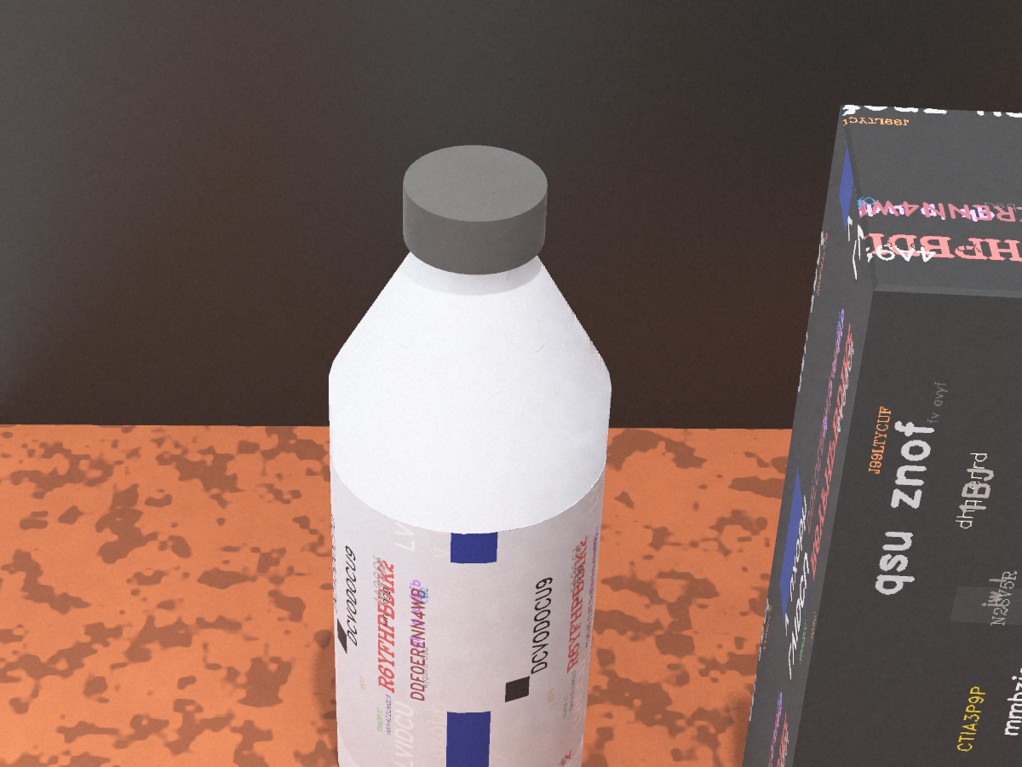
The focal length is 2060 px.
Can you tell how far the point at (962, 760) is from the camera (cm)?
40.9 centimeters
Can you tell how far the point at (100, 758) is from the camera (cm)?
52.6 centimeters
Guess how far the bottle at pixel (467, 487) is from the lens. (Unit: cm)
43.8 centimeters
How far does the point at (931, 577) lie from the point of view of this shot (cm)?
38.0 centimeters
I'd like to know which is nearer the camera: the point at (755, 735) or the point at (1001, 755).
the point at (1001, 755)
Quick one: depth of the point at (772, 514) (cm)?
61.1 centimeters
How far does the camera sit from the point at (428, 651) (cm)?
46.8 centimeters
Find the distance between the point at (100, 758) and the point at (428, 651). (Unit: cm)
10.9 centimeters
